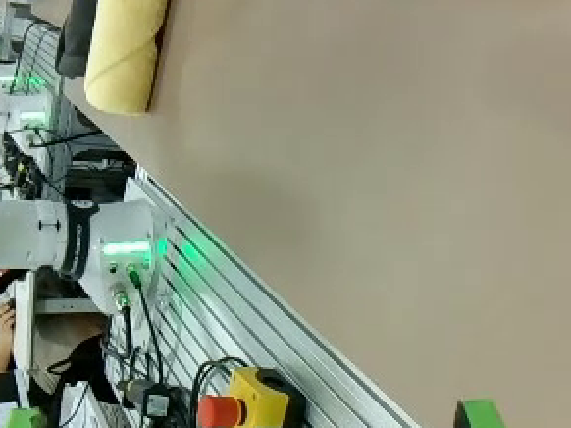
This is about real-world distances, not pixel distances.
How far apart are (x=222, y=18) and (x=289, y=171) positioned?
20.1cm

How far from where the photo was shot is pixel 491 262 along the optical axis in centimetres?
34.3

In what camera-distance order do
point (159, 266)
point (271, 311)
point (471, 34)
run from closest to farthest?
point (471, 34) < point (271, 311) < point (159, 266)

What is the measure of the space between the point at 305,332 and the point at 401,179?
38.4 cm

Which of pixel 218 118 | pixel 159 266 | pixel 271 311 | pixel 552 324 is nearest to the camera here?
pixel 552 324

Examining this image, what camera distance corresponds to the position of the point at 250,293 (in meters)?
0.870

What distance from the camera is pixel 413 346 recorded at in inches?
15.31

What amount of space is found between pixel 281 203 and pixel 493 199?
21.0 centimetres

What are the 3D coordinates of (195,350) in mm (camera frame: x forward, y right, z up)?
(1007, -130, -197)

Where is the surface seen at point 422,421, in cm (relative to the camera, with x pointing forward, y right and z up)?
(37.8, 7.7, -11.4)

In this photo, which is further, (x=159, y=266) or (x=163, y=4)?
(x=159, y=266)

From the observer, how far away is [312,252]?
0.486 meters

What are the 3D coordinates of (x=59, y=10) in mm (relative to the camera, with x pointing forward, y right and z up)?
(2202, -739, 676)

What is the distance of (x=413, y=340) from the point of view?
38.9cm

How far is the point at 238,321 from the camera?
2.929ft

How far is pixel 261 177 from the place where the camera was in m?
0.551

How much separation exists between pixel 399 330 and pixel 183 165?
361 millimetres

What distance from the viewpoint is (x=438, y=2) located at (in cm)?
38.3

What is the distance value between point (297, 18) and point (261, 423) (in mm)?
425

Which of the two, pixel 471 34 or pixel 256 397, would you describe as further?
pixel 256 397

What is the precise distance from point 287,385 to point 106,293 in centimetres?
48.1

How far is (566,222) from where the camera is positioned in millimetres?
303

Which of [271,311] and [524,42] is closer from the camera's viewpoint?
[524,42]
